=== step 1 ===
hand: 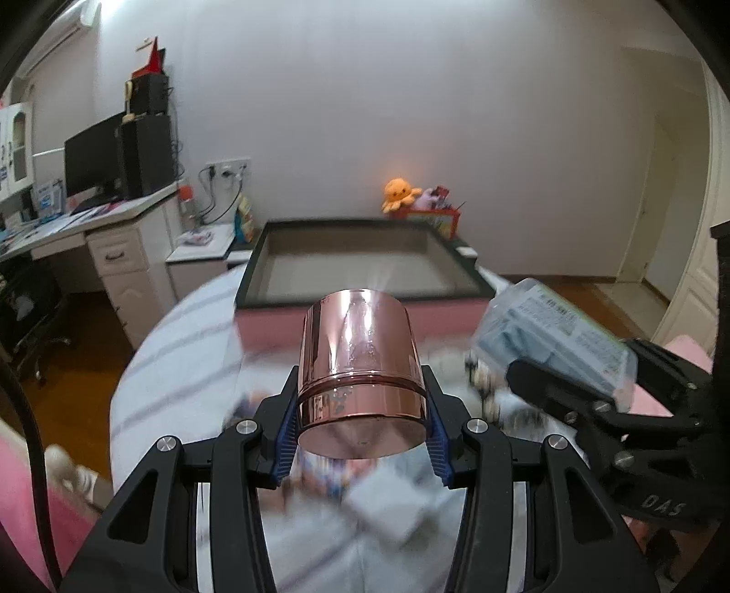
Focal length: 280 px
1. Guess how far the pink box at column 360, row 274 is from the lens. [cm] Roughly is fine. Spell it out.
Forty centimetres.
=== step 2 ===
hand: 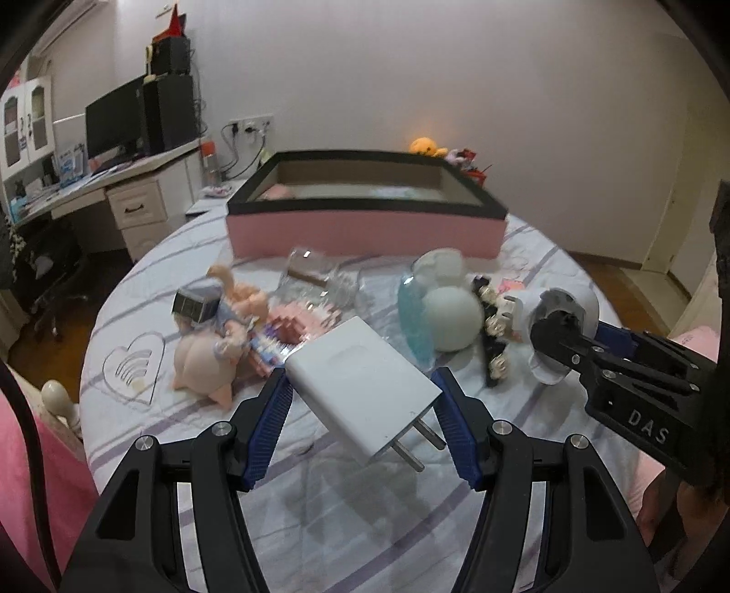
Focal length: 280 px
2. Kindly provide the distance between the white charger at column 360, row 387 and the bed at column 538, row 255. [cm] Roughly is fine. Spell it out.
Thirty centimetres.
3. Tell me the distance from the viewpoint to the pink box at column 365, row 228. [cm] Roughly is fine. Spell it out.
Twenty-four centimetres.
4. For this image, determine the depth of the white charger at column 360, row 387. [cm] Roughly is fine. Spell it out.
Nine centimetres.
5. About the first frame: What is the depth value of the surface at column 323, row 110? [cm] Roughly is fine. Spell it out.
One hundred eight centimetres.
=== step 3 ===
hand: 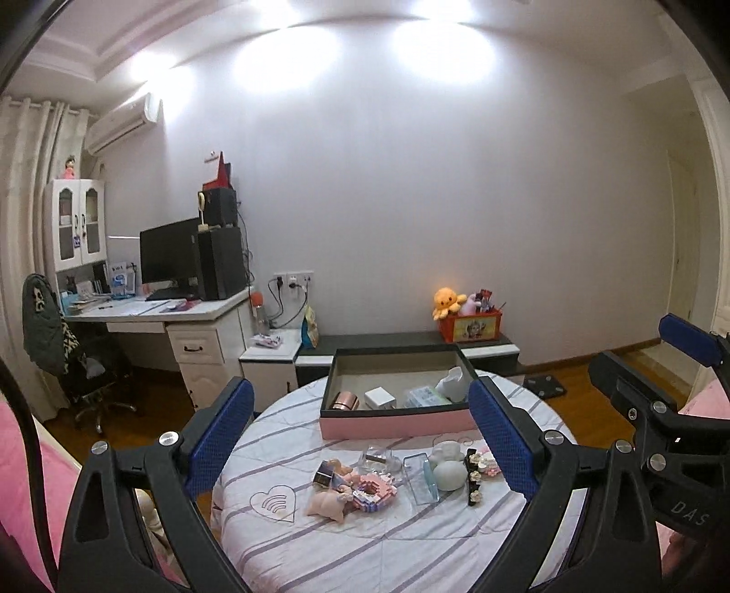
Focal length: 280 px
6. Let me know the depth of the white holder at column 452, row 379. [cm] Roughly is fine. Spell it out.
Forty-six centimetres.
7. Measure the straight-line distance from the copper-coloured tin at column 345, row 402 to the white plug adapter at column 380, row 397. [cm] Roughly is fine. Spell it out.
Seven centimetres.
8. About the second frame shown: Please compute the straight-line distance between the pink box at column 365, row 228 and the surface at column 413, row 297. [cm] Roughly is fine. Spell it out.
Eleven centimetres.
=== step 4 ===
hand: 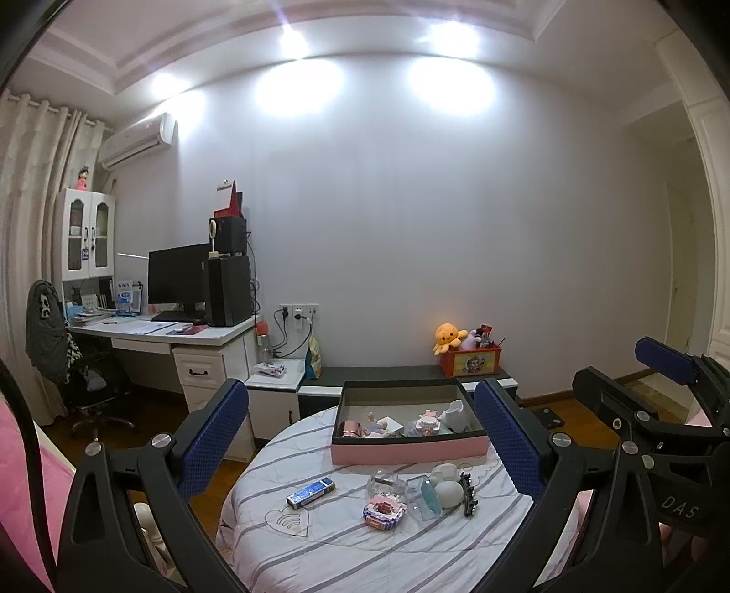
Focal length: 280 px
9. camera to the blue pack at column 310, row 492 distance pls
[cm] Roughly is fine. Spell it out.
Thirty-three centimetres.
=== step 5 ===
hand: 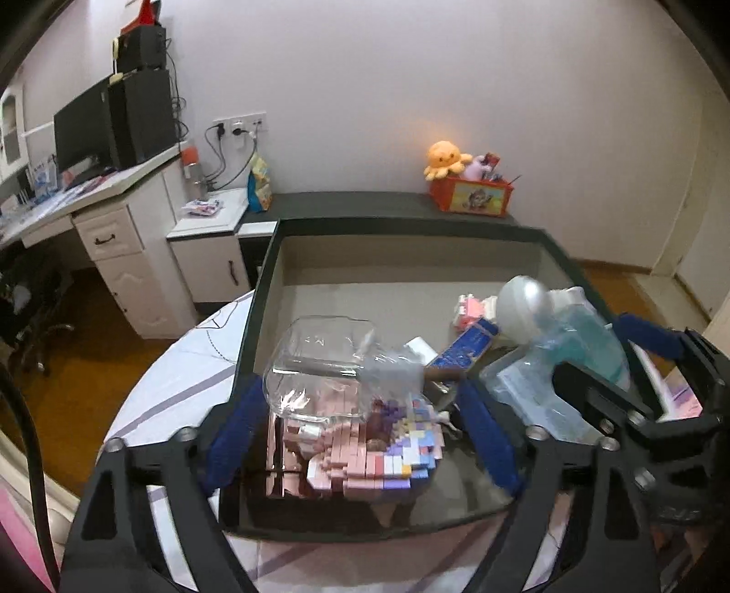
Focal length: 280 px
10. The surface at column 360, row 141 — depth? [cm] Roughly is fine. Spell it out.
One hundred two centimetres.
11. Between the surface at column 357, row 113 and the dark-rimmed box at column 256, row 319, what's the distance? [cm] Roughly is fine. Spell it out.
One hundred nine centimetres.
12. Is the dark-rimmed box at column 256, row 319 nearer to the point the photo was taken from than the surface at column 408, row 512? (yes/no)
No.
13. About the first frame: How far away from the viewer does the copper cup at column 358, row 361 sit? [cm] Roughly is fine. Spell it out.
Nine centimetres.
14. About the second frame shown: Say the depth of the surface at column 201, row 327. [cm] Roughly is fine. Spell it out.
Fourteen centimetres.
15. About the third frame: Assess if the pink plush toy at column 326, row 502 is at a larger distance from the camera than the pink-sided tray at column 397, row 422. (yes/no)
No.
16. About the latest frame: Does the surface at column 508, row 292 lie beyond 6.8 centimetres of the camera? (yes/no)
Yes.
